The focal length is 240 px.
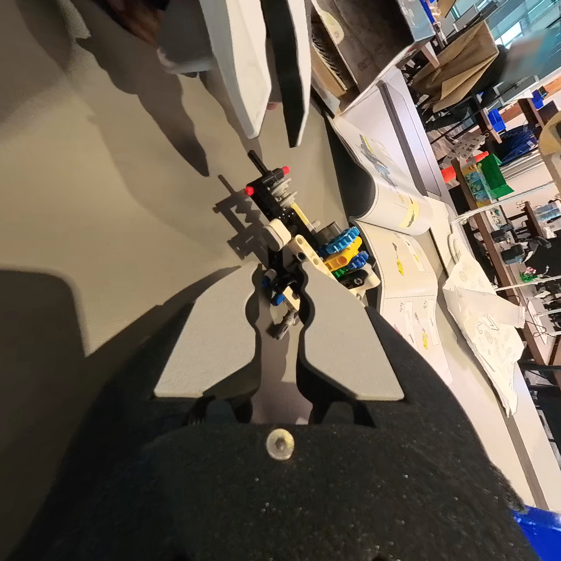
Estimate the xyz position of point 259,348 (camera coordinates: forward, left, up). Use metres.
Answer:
(0.077, 0.007, -0.022)

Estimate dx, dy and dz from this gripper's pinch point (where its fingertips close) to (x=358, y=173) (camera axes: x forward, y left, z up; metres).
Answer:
(0.150, -0.097, 0.125)

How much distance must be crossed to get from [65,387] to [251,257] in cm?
11.3

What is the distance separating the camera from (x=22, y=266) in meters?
0.10

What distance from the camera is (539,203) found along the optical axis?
4.45 m

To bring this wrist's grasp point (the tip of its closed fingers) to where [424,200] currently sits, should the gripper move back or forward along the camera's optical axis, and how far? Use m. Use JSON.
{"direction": "forward", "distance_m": 0.149}

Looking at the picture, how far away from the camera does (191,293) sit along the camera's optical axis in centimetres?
13.4

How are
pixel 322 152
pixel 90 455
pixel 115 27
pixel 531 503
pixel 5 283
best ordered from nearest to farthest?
1. pixel 90 455
2. pixel 5 283
3. pixel 115 27
4. pixel 322 152
5. pixel 531 503

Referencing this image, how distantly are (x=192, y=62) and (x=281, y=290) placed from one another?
12.6 centimetres

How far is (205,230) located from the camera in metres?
0.15

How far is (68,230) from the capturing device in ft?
0.36

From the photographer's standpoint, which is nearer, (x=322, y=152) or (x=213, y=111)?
(x=213, y=111)

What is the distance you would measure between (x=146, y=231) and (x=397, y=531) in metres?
0.15

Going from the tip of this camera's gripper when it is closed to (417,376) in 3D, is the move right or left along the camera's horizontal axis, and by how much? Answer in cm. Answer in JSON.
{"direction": "right", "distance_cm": 4.1}

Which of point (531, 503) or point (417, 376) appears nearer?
point (417, 376)

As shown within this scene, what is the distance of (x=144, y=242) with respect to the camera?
0.13 metres

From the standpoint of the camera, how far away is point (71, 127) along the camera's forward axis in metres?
0.12

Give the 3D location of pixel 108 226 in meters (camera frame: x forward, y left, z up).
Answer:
(0.119, 0.087, 0.027)

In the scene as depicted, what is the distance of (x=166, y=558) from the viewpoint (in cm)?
3.6

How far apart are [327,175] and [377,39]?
25.3 centimetres

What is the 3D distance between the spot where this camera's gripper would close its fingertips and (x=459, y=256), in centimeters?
40.1

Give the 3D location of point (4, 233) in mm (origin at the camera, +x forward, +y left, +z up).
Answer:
(97, 114, 19)

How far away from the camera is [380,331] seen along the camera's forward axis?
0.275 feet

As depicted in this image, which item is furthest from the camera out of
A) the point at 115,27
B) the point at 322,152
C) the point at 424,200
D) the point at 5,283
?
the point at 424,200

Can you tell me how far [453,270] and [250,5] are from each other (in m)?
0.39

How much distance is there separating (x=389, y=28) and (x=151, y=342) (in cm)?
50.4
